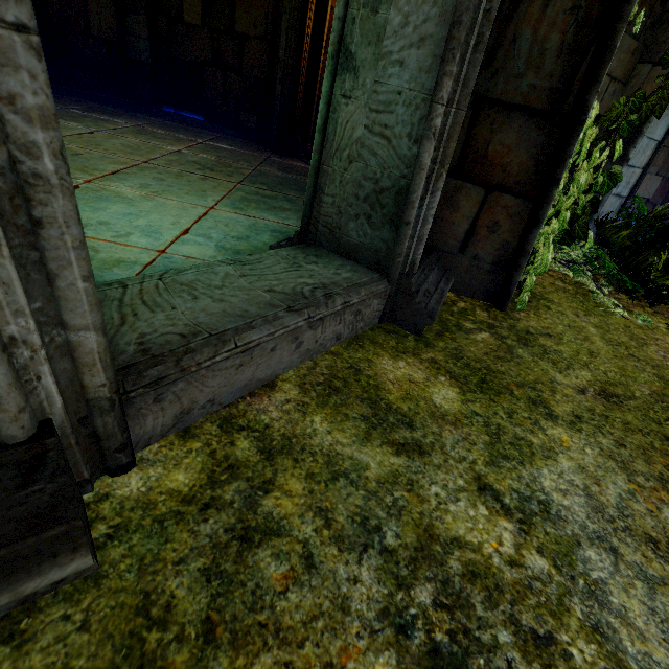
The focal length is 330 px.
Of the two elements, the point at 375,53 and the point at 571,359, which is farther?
the point at 571,359

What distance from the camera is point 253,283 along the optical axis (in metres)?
1.72

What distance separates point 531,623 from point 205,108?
9.25 m

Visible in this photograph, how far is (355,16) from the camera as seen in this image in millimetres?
1661

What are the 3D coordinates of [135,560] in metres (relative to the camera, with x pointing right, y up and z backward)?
(-0.57, -0.64, -0.95)

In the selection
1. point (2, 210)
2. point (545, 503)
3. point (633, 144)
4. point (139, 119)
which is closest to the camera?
point (2, 210)

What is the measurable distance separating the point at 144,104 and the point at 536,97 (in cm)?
837

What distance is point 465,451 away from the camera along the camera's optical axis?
60.7 inches

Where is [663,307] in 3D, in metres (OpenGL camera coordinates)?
(3.40, 0.28, -3.46)

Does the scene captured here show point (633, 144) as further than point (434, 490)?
Yes

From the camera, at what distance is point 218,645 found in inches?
33.3

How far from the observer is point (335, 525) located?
115 cm

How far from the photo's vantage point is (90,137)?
4398 millimetres

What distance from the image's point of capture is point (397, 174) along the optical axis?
6.11 feet

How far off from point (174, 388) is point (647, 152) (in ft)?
22.4

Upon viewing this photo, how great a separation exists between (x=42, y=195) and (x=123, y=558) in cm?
96

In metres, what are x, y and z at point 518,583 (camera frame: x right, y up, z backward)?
(0.61, -0.83, -1.11)

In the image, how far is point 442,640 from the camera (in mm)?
953

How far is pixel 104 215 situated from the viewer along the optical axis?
2592mm

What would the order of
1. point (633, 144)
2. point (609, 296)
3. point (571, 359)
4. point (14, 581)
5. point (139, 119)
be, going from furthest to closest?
1. point (139, 119)
2. point (633, 144)
3. point (609, 296)
4. point (571, 359)
5. point (14, 581)

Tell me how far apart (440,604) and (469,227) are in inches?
96.1

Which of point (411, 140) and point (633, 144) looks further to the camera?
point (633, 144)

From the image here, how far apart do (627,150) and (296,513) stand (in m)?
6.26
